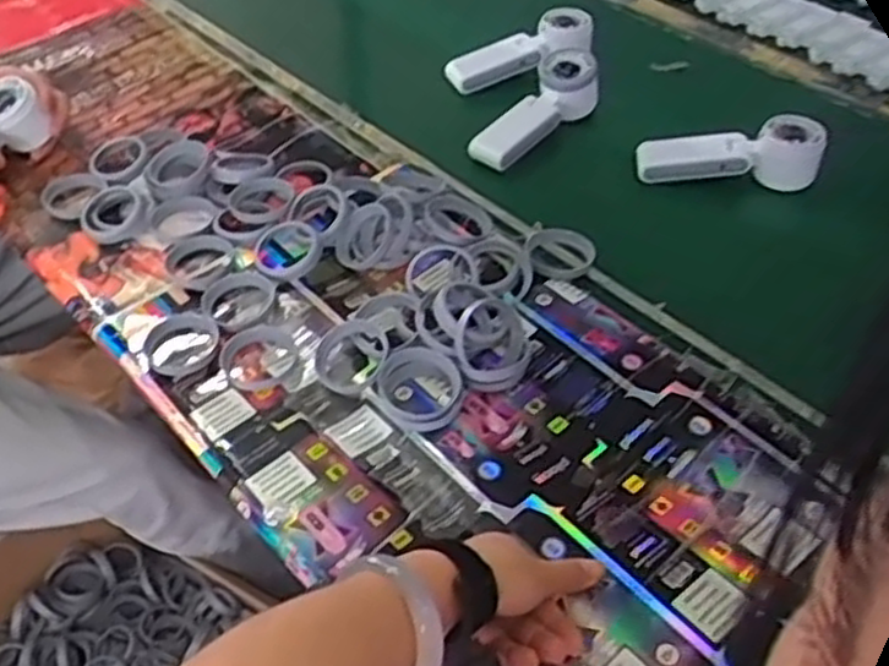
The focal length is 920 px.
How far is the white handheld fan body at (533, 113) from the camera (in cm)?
92.1
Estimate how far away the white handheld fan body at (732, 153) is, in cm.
84.7
